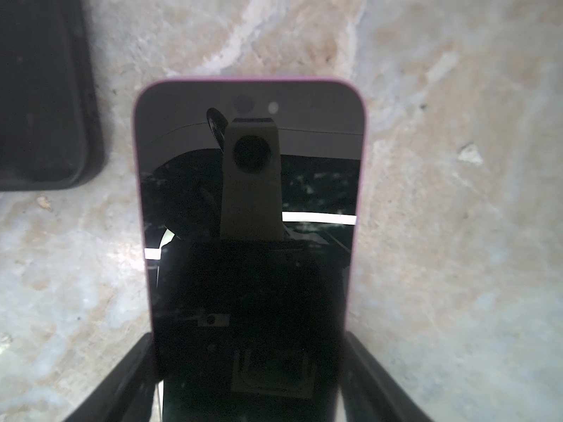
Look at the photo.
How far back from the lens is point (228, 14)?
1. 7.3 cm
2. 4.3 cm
1. 7.3 cm
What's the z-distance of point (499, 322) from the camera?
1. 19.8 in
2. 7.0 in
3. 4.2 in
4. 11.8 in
3. 4.2 in
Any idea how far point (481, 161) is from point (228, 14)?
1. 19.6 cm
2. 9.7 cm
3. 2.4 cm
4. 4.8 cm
2. 9.7 cm
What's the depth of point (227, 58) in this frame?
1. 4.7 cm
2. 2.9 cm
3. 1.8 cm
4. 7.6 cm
4. 7.6 cm
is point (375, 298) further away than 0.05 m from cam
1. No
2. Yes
2. Yes
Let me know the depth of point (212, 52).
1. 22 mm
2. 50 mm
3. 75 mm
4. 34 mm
3. 75 mm
